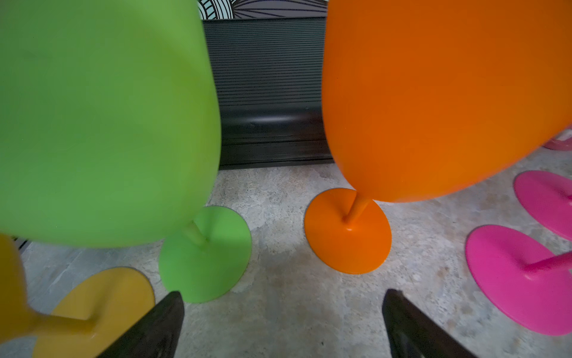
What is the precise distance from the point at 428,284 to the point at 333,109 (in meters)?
0.150

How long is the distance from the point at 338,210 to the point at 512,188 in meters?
0.175

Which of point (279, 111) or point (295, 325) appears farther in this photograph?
point (279, 111)

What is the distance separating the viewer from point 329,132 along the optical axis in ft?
0.282

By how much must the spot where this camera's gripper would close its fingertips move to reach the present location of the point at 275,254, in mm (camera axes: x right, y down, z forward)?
(-6, 5, 67)

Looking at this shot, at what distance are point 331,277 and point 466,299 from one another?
9.6cm

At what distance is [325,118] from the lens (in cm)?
8.4

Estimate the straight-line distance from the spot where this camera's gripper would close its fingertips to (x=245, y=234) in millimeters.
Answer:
81

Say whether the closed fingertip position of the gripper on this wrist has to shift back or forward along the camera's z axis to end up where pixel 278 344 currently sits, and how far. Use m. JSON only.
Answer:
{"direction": "forward", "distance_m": 0.036}

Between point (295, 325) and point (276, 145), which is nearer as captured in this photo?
point (295, 325)

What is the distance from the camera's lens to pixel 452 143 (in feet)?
0.184

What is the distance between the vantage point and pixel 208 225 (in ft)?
0.568

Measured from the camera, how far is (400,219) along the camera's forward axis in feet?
0.581

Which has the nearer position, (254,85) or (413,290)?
(413,290)

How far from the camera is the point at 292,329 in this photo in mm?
135

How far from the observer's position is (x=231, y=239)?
6.58 inches

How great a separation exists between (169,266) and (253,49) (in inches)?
8.75

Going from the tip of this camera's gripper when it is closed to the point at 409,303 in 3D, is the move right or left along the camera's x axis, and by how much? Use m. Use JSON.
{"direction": "right", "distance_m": 0.053}

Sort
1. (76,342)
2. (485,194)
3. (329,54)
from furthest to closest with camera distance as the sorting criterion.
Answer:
(485,194) > (76,342) > (329,54)

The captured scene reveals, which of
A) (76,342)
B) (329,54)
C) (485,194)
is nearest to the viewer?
(329,54)

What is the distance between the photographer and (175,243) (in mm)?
165

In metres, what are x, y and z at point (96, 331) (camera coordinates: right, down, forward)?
(-0.125, 0.095, 0.134)

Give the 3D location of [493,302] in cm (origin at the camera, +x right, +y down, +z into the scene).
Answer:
(14.9, 8.0, 14.1)

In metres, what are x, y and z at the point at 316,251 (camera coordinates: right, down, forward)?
(0.027, 0.053, 0.162)

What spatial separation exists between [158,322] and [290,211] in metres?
0.122

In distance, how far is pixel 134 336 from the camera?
0.217 ft

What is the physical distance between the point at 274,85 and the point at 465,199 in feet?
0.674
